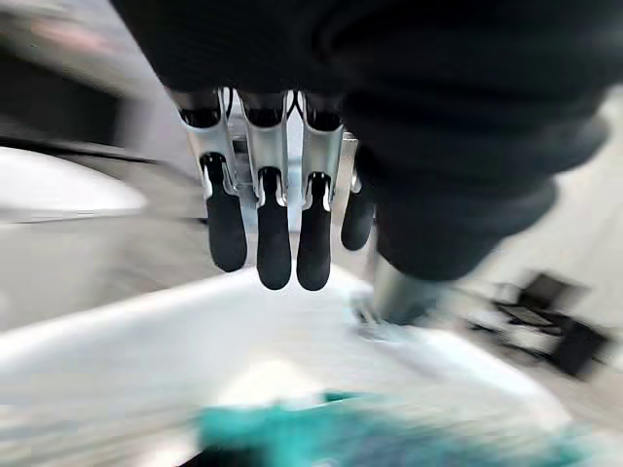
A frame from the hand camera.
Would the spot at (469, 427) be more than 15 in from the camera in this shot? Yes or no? no
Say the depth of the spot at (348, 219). About 15.2 cm from the camera.
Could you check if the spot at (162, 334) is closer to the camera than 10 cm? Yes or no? no
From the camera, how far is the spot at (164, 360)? The spot at (164, 360) sits about 17.1 cm away.
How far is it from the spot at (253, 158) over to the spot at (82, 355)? It comes to 12.6 cm.
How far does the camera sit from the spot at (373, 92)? Maybe 6.2 cm.
